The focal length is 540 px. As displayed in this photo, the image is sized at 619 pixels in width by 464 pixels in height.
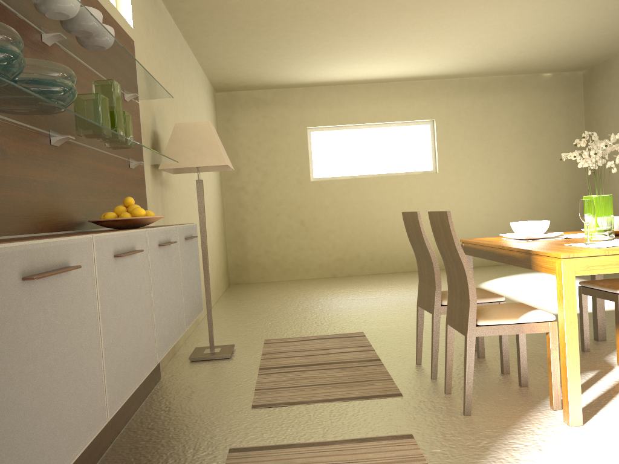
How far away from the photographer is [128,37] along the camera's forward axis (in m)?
3.39

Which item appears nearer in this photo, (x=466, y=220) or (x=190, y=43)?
(x=190, y=43)

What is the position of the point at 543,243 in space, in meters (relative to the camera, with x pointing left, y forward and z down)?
(-1.32, 3.01, 0.07)

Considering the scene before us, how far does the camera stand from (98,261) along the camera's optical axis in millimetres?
1619

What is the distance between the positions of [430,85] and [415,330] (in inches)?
200

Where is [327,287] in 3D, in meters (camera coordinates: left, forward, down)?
(-0.25, 7.37, 0.77)

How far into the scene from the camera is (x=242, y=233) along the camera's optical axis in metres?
8.36

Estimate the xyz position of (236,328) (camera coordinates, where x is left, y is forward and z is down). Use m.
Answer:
(0.69, 5.11, 0.92)

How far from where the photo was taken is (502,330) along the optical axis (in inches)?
104

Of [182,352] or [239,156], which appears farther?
[239,156]

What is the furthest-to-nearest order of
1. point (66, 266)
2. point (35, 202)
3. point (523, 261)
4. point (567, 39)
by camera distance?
point (567, 39) → point (523, 261) → point (35, 202) → point (66, 266)

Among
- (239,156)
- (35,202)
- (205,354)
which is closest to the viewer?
(35,202)

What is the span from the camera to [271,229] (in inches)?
330

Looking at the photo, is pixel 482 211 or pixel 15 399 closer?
pixel 15 399

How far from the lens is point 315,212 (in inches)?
331

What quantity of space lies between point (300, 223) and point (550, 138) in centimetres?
420

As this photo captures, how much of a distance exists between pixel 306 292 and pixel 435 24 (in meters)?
3.59

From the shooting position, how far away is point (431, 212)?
113 inches

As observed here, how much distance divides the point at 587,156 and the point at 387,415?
179 cm

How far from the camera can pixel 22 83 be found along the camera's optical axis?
1498 mm

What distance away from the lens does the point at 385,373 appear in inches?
134

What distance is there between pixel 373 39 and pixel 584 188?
462cm

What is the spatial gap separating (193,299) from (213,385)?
65 cm
